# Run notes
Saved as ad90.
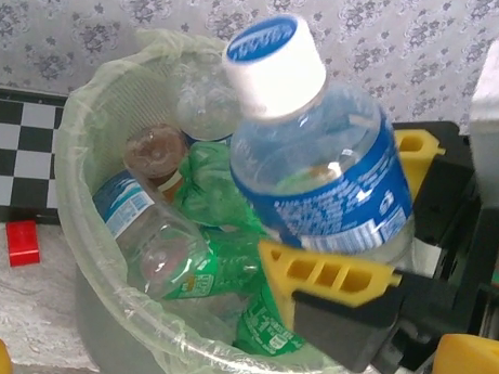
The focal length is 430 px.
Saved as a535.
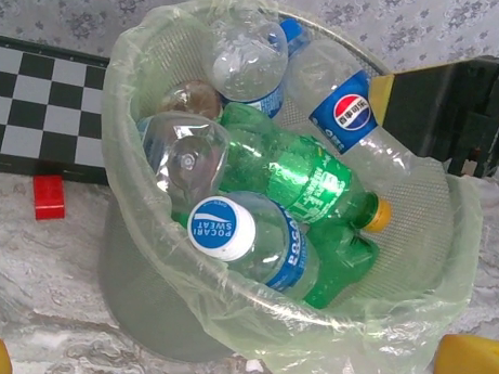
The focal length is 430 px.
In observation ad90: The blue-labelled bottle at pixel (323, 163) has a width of 0.06 metres.
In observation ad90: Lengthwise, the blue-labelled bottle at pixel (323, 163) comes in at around 0.09 metres.
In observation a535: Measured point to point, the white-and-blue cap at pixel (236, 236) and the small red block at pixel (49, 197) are 0.34 metres apart.
